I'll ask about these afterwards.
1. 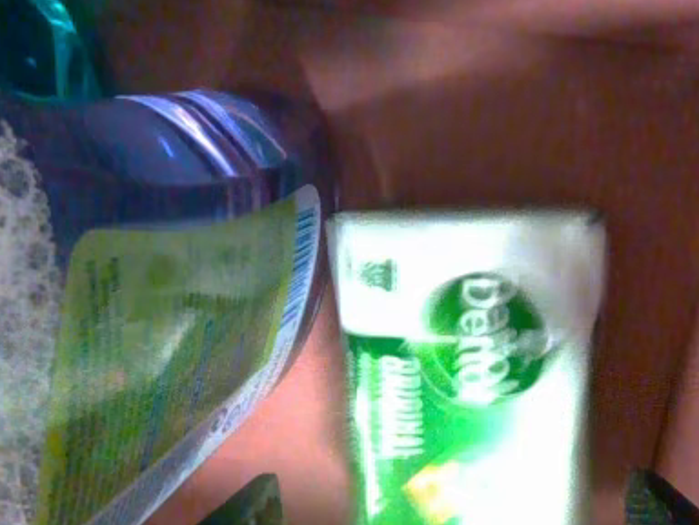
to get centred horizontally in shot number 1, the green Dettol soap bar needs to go left.
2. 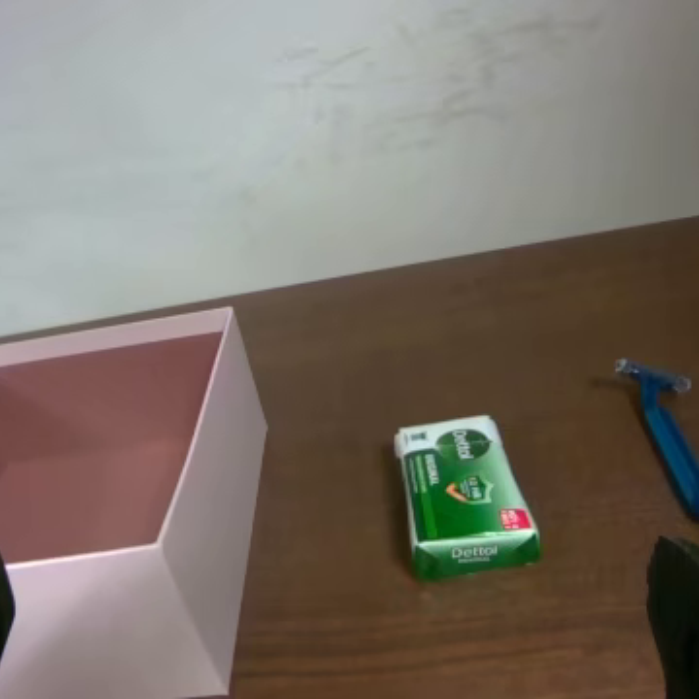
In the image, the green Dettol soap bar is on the right.
